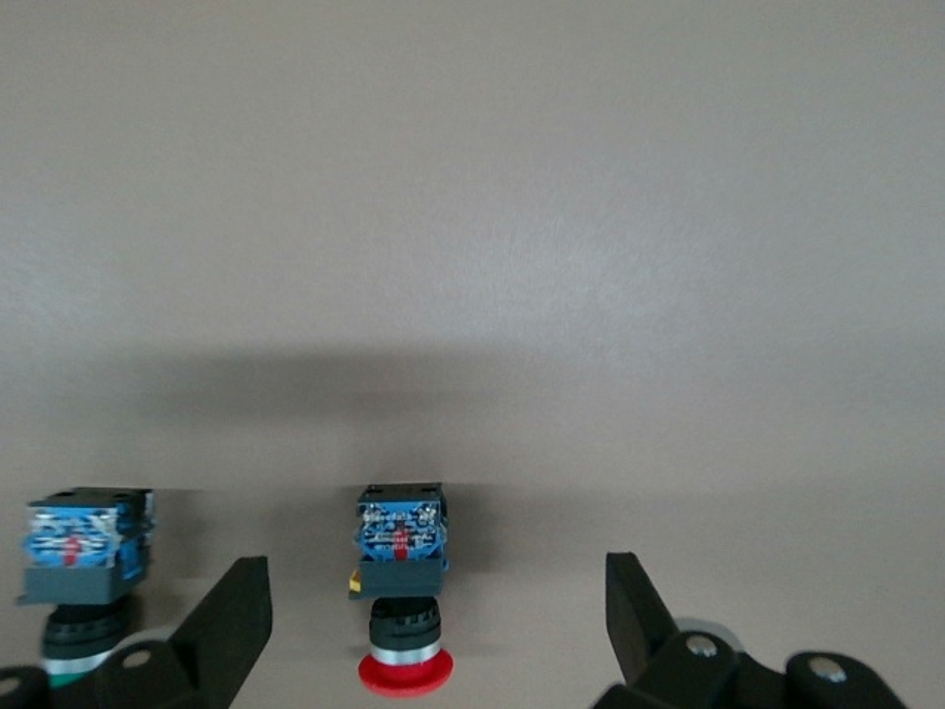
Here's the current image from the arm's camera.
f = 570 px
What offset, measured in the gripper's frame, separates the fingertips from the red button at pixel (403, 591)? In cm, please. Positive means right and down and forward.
[-1.7, 3.9, 5.5]
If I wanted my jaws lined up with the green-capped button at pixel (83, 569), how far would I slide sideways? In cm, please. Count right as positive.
-14.3
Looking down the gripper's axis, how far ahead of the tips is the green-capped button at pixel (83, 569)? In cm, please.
5.6
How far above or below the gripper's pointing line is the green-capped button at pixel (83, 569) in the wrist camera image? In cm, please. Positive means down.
3.0
